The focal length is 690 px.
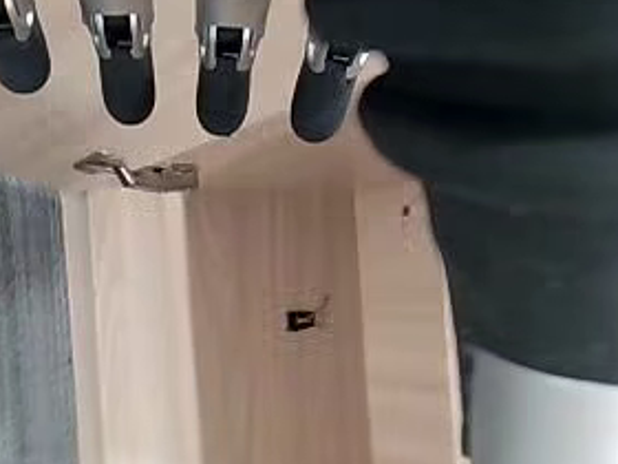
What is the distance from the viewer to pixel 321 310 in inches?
29.99

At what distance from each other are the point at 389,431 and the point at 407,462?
37mm

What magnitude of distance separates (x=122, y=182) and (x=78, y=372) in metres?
0.19

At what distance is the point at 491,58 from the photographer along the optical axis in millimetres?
62

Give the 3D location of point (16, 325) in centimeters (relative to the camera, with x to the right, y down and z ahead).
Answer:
(-27.4, 8.7, 61.1)

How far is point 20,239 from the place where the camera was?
0.62 meters

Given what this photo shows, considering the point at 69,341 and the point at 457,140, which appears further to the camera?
the point at 69,341

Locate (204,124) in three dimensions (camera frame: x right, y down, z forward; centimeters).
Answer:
(-2.9, -2.9, 19.1)

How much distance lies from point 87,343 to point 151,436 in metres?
0.11

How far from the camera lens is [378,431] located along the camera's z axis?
788mm

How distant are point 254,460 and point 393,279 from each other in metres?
0.24

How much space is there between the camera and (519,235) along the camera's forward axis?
6.9 centimetres

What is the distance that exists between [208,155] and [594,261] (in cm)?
44.5

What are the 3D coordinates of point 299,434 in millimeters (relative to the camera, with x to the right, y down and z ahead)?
(-10, 213, 727)

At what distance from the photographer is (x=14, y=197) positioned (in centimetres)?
62.1

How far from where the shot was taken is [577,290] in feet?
0.23

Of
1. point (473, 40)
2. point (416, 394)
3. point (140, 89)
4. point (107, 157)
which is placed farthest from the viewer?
point (416, 394)

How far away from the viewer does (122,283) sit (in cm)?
61.6

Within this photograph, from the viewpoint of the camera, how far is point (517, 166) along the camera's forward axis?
0.07 meters

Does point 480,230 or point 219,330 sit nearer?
point 480,230

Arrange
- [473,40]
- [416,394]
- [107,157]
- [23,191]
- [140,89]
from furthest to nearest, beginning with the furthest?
[416,394]
[23,191]
[107,157]
[140,89]
[473,40]

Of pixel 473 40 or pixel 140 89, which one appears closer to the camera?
pixel 473 40

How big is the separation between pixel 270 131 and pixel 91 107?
11.2 cm
